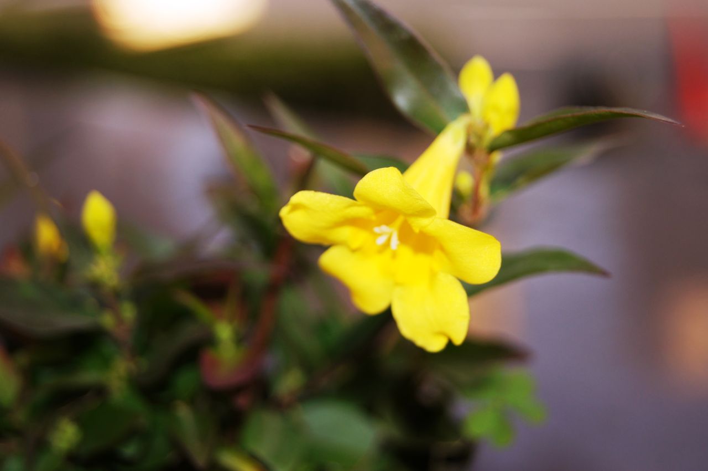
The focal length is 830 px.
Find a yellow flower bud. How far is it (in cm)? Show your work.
Position in the image: (99, 220)
Endpoints: (93, 190), (105, 250)
Size in pixels = sqrt((105 - 93)^2 + (250 - 190)^2) = 61 px
Physical size ≈ 1.0 cm
Distance from the camera = focal length * physical size / size in pixels = 830 * 1.0 / 61 = 13.6 cm
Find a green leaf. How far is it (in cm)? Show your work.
Position in the image: (568, 123)
Endpoints: (491, 141), (680, 123)
Size in pixels = sqrt((680 - 491)^2 + (141 - 123)^2) = 190 px
Physical size ≈ 2.6 cm
Distance from the camera = focal length * physical size / size in pixels = 830 * 2.6 / 190 = 11.4 cm
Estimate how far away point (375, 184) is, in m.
0.106
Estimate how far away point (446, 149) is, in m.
0.121
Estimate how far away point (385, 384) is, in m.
0.157
